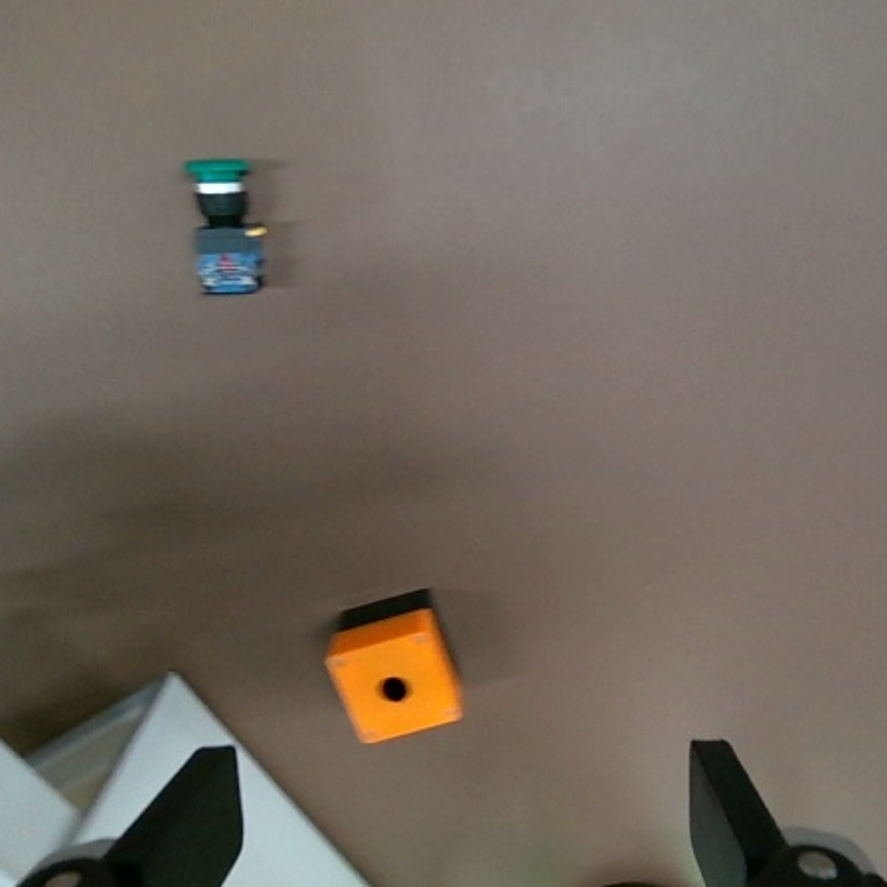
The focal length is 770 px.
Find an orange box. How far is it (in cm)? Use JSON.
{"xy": [390, 666], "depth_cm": 52.7}
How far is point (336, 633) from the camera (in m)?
0.552
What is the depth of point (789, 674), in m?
0.622
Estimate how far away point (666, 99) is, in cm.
46.8
